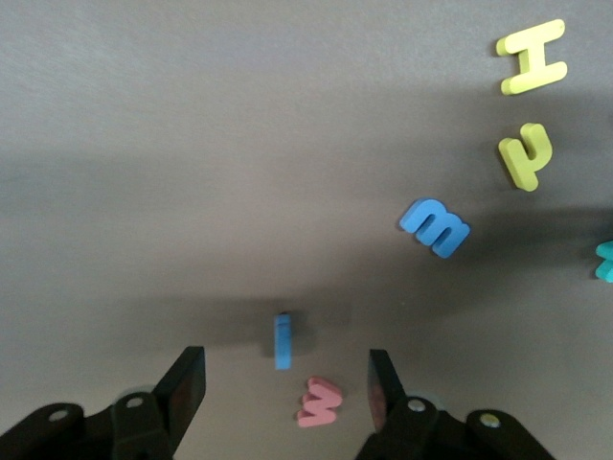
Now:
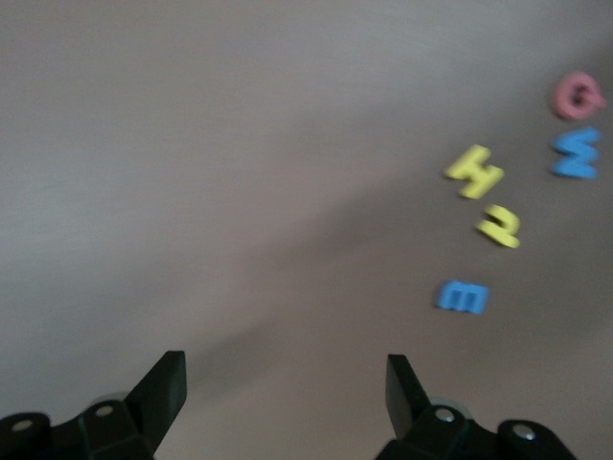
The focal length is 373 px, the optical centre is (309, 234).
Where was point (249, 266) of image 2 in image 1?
[161, 29]
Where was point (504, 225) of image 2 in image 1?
[531, 154]
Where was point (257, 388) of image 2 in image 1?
[107, 220]
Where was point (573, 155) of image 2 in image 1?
out of view
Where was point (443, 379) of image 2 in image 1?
[361, 328]
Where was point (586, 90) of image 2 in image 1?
out of view
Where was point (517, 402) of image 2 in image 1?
[435, 397]
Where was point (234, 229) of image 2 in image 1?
out of view
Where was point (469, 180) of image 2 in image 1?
[518, 69]
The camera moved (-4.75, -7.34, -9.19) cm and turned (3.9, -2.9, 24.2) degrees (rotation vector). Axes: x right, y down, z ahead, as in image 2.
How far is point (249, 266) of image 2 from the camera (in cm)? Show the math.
Match in image 1: (161, 29)
Lens distortion: small
With the camera's turn undone = (161, 29) rotated by (-3.9, 2.9, -24.2) degrees = (124, 134)
Disparity in y = 134 − 266 = -132 px
Pixels from centre = 134 − 234 = -100 px
Depth = (focal length × move down − pixels from centre × move ahead) / disparity = (373 × (-7.34) − (-100) × (-9.19)) / (-132) = (-2737.82 − 919) / (-132) = -3656.82 / (-132) = 27.7 cm
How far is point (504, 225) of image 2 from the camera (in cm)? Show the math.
Match in image 1: (531, 154)
Lens distortion: small
With the camera's turn undone = (531, 154) rotated by (-3.9, 2.9, -24.2) degrees = (504, 89)
Disparity in y = 89 − 225 = -136 px
Pixels from centre = 89 − 234 = -145 px
Depth = (focal length × move down − pixels from centre × move ahead) / disparity = (373 × (-7.34) − (-145) × (-9.19)) / (-136) = (-2737.82 − 1332.55) / (-136) = -4070.37 / (-136) = 29.9 cm
